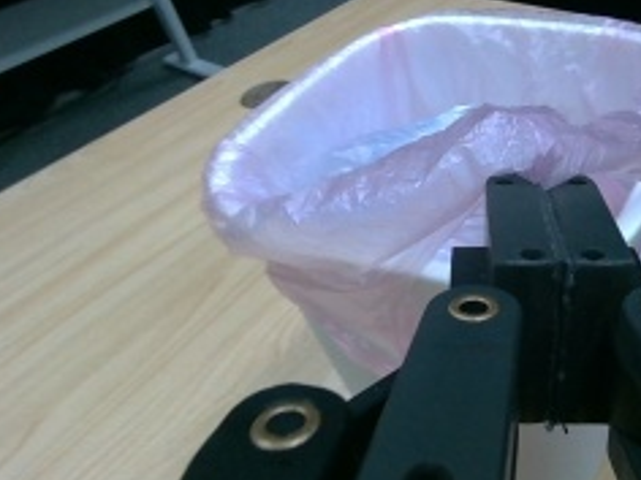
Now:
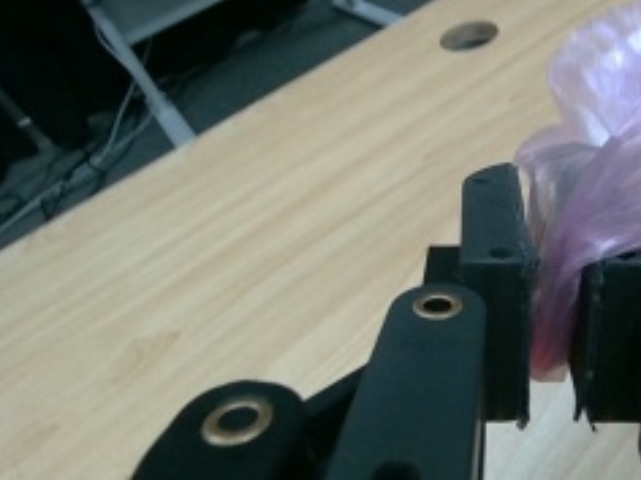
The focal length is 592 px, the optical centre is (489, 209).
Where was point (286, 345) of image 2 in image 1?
[71, 388]
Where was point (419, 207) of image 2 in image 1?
[209, 250]
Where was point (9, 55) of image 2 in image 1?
out of view
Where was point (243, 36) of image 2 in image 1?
[61, 97]
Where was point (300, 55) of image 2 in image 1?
[129, 115]
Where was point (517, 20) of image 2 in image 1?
hidden
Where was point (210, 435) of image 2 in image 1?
on the gripper
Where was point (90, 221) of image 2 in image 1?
out of view
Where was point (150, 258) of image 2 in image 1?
out of view
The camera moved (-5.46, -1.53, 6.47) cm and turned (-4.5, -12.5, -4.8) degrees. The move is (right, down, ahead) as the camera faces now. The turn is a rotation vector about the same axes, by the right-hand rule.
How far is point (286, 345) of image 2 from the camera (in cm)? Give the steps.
Match in image 1: (71, 388)
Lens distortion: small
Without the rotation = (71, 388) rotated by (4.5, 12.5, 4.8) degrees = (237, 295)
Shift in y = 295 - 345 = -50 px
Pixels from centre = 295 - 209 = 86 px
Depth = (focal length * move down - pixels from centre * move ahead) / shift = (592 * (-1.53) - 86 * 6.47) / (-50) = (-905.76 - 556.42) / (-50) = -1462.18 / (-50) = 29.2 cm
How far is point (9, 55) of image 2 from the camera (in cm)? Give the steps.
Match in image 1: out of view, so can't triangulate
Depth ≈ 164.5 cm
